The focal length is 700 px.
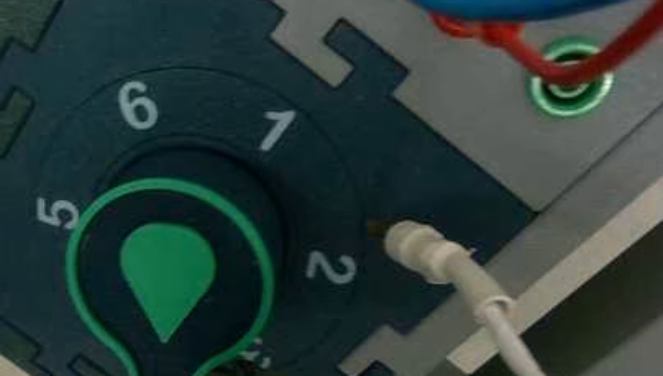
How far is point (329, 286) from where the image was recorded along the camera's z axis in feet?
0.497

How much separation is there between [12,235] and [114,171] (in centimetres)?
3.1

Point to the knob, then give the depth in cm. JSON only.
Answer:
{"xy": [243, 250], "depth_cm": 12.9}

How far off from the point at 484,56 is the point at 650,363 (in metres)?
0.072

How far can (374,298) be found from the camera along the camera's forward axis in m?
0.152

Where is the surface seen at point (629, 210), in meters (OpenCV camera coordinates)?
(0.089, 0.008, 0.234)

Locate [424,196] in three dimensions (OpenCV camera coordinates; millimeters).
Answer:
(17, 2, 144)

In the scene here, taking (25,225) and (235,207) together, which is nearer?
(235,207)

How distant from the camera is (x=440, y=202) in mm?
144

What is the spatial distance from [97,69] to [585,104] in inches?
3.59

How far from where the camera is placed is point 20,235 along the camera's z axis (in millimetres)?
151

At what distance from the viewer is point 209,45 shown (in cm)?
13.6

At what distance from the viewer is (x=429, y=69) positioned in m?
0.136

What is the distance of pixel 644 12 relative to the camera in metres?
0.131

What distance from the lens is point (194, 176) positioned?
129mm

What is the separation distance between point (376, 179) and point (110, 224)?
5.3cm

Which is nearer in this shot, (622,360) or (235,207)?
(235,207)
